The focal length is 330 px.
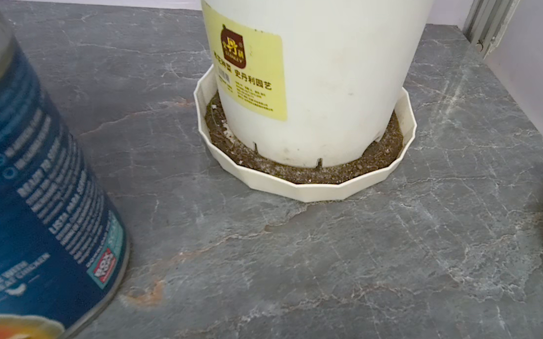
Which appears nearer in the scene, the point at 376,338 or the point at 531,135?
the point at 376,338

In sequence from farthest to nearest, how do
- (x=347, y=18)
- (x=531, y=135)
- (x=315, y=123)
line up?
1. (x=531, y=135)
2. (x=315, y=123)
3. (x=347, y=18)

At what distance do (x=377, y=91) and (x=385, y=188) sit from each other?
2.49 inches

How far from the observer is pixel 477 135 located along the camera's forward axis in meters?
0.254

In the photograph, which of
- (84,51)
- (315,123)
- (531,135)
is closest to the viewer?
(315,123)

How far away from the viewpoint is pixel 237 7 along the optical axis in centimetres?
16.7

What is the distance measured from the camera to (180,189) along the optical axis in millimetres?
223

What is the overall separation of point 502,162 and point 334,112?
0.152 metres

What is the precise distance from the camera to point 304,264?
185mm

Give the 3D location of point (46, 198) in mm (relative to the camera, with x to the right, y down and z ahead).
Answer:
(-77, 10, 133)

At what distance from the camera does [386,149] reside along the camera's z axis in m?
0.237

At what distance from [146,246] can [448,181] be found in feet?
0.658

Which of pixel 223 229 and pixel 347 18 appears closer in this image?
pixel 347 18

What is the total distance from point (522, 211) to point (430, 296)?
10.1 cm

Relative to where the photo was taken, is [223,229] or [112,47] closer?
[223,229]

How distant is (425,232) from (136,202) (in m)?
0.179

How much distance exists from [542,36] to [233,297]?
0.416 m

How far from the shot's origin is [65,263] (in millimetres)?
149

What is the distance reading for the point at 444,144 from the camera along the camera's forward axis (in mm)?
248

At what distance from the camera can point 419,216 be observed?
0.203 meters

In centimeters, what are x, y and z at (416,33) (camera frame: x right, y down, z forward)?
(8.2, -7.1, 17.9)

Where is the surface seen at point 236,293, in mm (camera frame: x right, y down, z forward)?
(-16, 61, 176)

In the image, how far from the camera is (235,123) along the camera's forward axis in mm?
233
